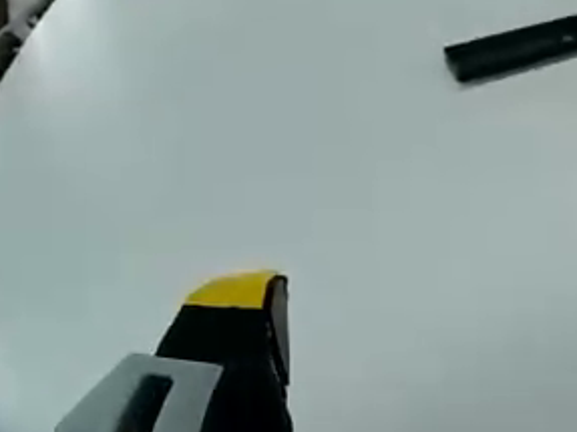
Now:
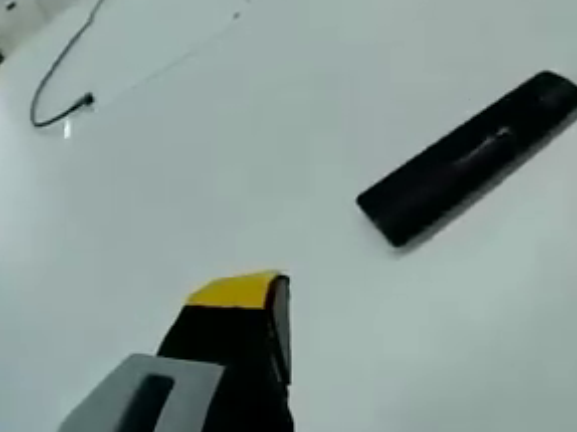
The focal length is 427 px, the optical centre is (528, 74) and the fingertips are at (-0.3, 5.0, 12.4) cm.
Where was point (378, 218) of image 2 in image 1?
[455, 63]
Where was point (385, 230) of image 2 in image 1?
[456, 72]
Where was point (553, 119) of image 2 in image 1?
out of view
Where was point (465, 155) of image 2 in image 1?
[531, 43]
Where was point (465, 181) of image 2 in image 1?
[526, 58]
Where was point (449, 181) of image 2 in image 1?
[515, 56]
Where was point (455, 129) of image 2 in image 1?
[530, 26]
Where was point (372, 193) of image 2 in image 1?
[457, 48]
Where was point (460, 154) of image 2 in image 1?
[528, 41]
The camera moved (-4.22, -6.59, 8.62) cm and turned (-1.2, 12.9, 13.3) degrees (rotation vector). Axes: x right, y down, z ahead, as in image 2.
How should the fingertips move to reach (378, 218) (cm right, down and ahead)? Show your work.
Match in image 1: (455, 63)
Lens distortion: too large to triangulate
Depth by eye ≈ 19.6 cm
Right of the camera ≈ -7.5 cm
Down from the camera ≈ 7.2 cm
Offset = (right, down, depth) − fingertips = (-7.5, 7.2, 19.6) − (-0.3, 5.0, 12.4) = (-7.2, 2.2, 7.2) cm
If I closed now, would that point be between the fingertips? no
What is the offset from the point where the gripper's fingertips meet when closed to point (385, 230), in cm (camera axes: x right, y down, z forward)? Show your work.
Match in image 1: (456, 72)
Lens distortion: too large to triangulate
Depth by eye ≈ 19.1 cm
Right of the camera ≈ -7.0 cm
Down from the camera ≈ 7.6 cm
Offset = (right, down, depth) − fingertips = (-7.0, 7.6, 19.1) − (-0.3, 5.0, 12.4) = (-6.7, 2.6, 6.7) cm
If I closed now, would that point be between the fingertips? no
